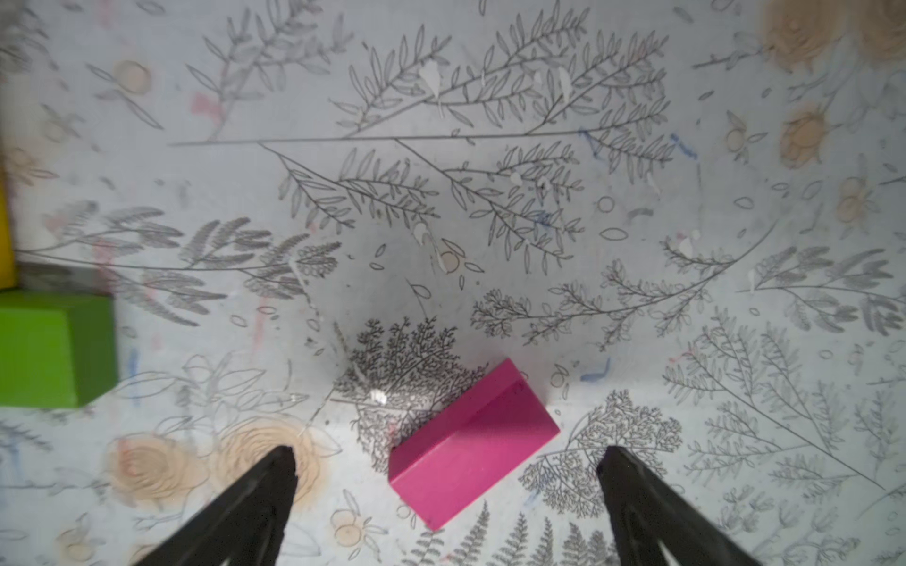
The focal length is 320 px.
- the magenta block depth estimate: 11.5 centimeters
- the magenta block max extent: 6.0 centimeters
